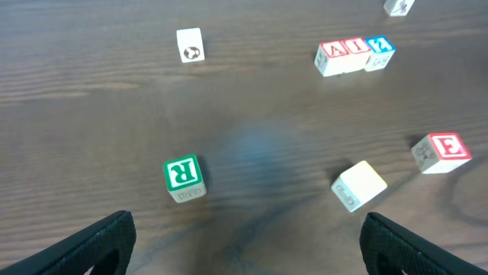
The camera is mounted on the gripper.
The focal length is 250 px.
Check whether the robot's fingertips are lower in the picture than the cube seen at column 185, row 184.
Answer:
yes
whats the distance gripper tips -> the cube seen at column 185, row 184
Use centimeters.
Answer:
12.7 cm
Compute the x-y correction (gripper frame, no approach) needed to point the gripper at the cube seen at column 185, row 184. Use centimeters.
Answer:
left: 5.1 cm / down: 5.7 cm
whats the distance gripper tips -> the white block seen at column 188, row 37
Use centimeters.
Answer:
28.5 cm
